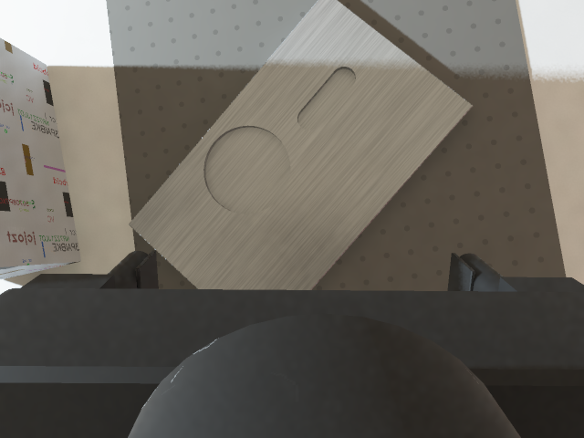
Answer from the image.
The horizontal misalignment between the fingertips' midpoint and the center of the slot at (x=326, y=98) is 8.6 cm.
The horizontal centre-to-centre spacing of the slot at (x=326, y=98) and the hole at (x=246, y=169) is 5.5 cm.
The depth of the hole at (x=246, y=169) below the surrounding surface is 0.3 cm.
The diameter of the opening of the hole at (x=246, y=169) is 4.6 cm.
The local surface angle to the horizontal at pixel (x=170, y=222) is 0°.
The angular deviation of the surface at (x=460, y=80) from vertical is 90°.
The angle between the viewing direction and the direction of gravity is 8°.
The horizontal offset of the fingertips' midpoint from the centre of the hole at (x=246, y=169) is 6.3 cm.
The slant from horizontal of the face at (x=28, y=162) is 90°.
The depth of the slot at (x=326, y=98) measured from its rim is 0.3 cm.
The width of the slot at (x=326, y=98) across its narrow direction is 1.2 cm.
